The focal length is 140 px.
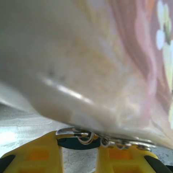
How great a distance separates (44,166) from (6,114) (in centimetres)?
6.8

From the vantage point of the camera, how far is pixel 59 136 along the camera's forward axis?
0.081m

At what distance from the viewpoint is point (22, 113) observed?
0.382 feet

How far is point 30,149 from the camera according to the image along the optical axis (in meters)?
0.067

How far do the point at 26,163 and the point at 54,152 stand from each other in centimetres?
1.3

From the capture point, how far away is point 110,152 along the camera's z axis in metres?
0.070

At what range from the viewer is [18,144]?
4.61 inches

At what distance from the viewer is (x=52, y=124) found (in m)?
0.146

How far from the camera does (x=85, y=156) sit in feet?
0.681

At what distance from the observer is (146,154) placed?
0.065m

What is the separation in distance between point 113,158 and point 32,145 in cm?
4.0

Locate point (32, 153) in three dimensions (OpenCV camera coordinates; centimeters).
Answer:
(-2.7, 3.3, 6.8)

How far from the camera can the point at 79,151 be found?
7.63 inches

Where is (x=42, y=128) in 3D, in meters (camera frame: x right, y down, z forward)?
(-0.043, 0.041, 0.136)

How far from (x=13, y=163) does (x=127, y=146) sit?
0.053 m

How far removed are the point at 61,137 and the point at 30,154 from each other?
1.9cm

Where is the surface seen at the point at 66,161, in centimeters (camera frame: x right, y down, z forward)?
(-2.5, 9.3, 17.3)
